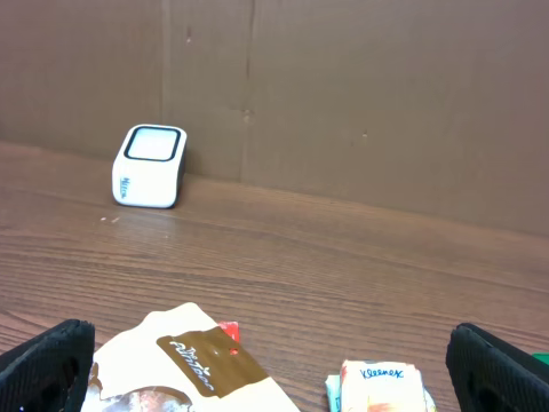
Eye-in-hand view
How far off is the brown wall at <390, 103> from whoever took this picture? In cm, please. No need to be exact. Format: JSON
Answer:
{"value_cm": 55}
How far off is the orange tissue pack at <381, 387> from whoever took this picture? In cm, please. No need to be exact. Format: JSON
Answer:
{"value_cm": 23}
How far off is the spot at pixel <57, 363> from whoever took this picture? In cm, please. No need to be exact. Format: JSON
Answer:
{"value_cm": 8}
How far off is the spot at pixel <13, 164> from whoever took this picture? In cm, please. No need to be exact. Format: JSON
Answer:
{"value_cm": 62}
How far off is the spot at pixel <111, 80> from whoever took this picture? In cm, please. No need to be exact. Format: JSON
Answer:
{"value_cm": 62}
How far off is the spot at pixel <461, 346> from whoever took this picture? In cm, please. No need to be exact. Format: JSON
Answer:
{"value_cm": 9}
